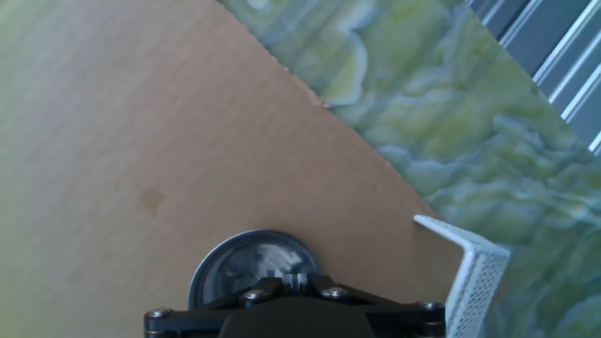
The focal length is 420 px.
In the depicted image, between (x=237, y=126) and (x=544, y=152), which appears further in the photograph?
(x=544, y=152)

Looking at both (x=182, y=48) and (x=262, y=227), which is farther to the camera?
(x=262, y=227)

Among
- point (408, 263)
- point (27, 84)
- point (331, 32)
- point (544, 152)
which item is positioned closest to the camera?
point (27, 84)

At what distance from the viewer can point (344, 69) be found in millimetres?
253

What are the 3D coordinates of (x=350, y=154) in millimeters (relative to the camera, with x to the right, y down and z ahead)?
(29, -6, 258)

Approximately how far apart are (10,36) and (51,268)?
0.12m

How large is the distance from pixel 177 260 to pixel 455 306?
15.3 centimetres

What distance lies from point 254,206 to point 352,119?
79mm

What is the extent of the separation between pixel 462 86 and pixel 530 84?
0.05 m

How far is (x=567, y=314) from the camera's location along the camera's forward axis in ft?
1.11

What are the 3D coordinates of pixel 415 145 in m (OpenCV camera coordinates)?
(0.073, -0.013, 0.275)

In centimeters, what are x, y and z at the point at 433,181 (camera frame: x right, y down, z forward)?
(8.7, 1.1, 28.3)

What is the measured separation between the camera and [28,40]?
20.0 cm

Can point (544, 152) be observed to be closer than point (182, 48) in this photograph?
No

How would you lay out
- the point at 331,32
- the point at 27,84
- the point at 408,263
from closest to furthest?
the point at 27,84, the point at 331,32, the point at 408,263

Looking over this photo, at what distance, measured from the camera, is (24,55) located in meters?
0.20

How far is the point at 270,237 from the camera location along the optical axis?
24.2 cm

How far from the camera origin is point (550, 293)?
1.080ft

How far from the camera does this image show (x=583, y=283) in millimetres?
336

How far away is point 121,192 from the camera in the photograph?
0.733 ft

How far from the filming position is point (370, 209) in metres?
0.27

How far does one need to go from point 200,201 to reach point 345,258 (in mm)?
97

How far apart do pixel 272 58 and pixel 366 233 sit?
122 millimetres
